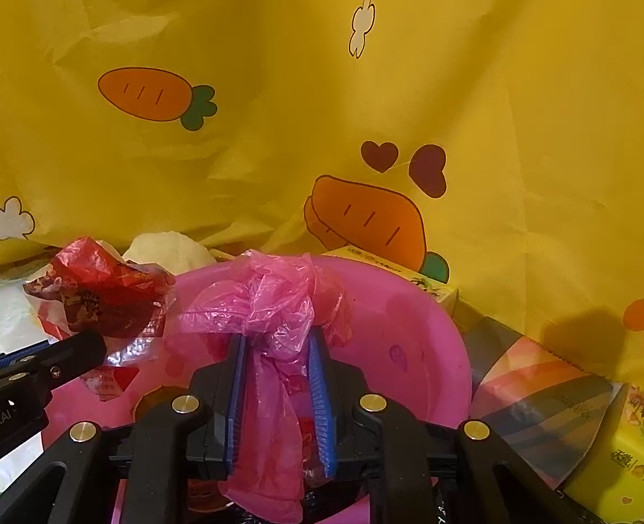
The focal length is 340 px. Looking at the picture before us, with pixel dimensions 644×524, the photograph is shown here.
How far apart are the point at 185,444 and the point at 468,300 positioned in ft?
1.024

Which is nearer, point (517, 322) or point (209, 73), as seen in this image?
point (517, 322)

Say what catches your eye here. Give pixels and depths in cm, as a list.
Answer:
- colourful box [538, 382]: 21.7 cm
- red wrapper [102, 293]: 14.0 cm
- bunched pink plastic bag [274, 304]: 12.0 cm

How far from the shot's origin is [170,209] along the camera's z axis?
473 mm

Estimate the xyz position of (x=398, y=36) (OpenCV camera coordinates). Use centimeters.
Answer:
(7.4, -19.5, 24.7)

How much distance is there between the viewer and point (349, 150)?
0.337 metres

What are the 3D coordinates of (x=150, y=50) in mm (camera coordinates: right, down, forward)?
(-220, -287, 352)

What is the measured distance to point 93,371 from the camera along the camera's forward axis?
0.450ft

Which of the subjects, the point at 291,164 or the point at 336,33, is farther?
the point at 291,164

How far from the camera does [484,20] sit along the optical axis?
19.1cm

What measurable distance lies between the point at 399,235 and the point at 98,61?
17.96 inches

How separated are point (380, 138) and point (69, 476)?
325 millimetres

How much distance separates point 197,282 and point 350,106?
22.5 cm

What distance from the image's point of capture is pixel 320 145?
15.22 inches

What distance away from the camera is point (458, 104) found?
0.251m

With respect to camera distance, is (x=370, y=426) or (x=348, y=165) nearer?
(x=370, y=426)

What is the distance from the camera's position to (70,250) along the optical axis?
0.135 meters

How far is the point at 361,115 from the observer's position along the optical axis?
1.015ft
